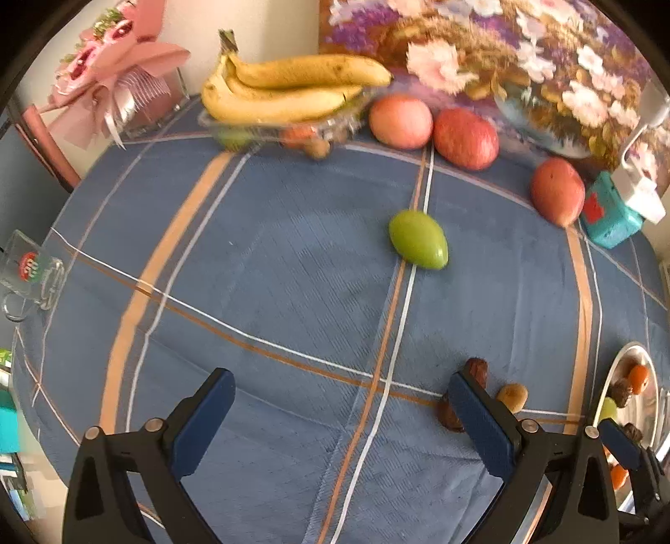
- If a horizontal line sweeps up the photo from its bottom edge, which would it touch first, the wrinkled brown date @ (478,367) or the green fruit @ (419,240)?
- the wrinkled brown date
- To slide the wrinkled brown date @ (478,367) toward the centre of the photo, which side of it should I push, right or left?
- right
